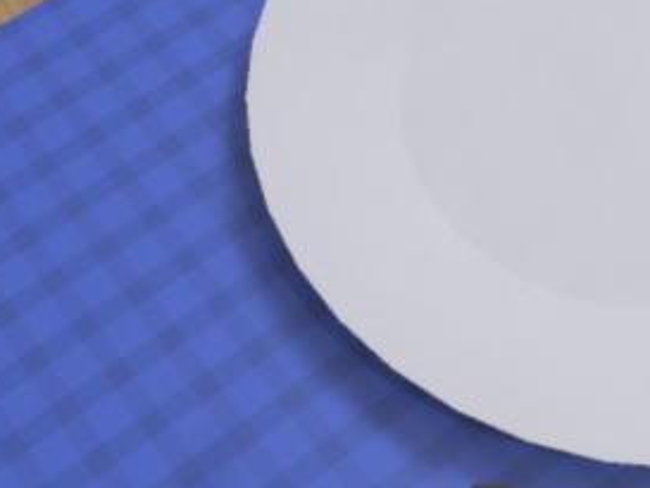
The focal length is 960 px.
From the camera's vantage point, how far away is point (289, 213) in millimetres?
306

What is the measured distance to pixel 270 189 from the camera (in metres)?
0.308

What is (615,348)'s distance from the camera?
0.978 ft

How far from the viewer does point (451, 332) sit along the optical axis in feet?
0.966

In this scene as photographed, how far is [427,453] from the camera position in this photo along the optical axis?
0.956ft
